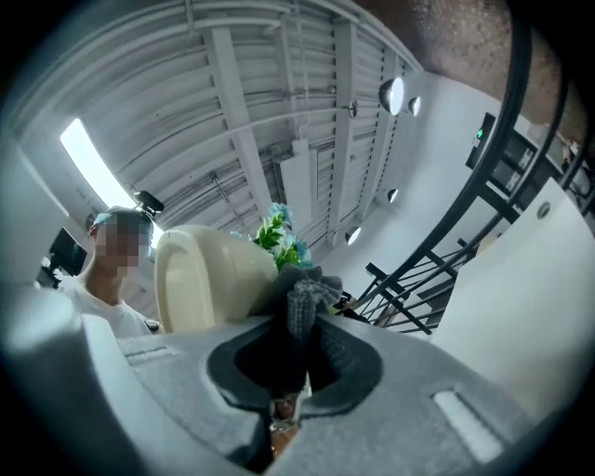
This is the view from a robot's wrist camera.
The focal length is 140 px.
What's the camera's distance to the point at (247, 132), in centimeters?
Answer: Its depth is about 115.5 cm.
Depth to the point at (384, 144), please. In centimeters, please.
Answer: I'd say 320.9 cm.
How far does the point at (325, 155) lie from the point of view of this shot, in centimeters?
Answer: Maybe 249.1 cm.
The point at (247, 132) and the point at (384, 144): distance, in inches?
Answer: Looks like 157.1 in.
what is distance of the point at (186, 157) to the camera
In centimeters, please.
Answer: Roughly 113.3 cm from the viewpoint.
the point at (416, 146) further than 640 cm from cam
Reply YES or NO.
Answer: NO
